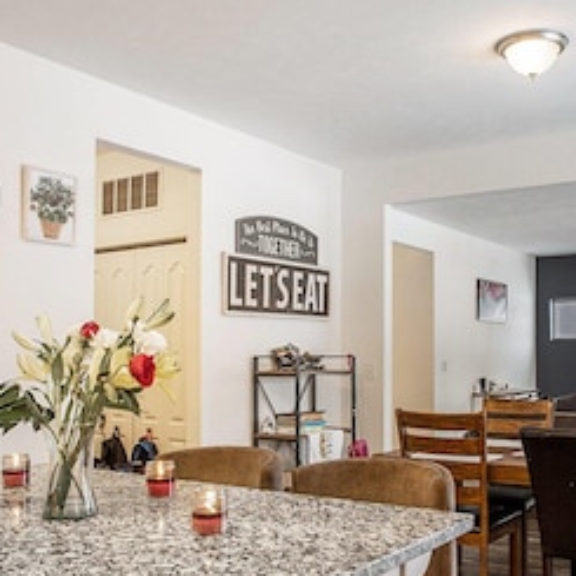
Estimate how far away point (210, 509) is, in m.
1.52
